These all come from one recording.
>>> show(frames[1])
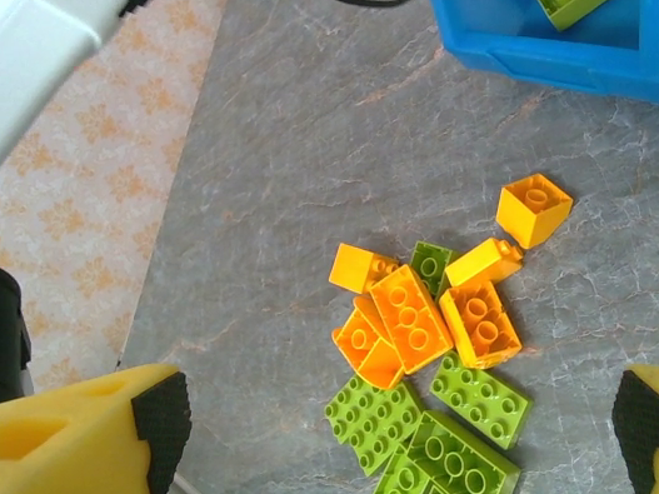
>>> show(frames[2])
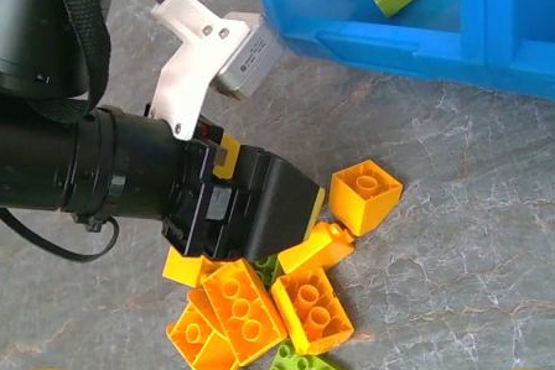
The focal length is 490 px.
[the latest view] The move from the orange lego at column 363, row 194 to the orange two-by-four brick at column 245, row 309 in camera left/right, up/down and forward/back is 7.3 centimetres left, 7.3 centimetres down and 0.9 centimetres forward.
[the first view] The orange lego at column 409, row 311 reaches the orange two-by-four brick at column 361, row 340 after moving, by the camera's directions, 3.2 centimetres left, 2.5 centimetres down and 2.4 centimetres forward.
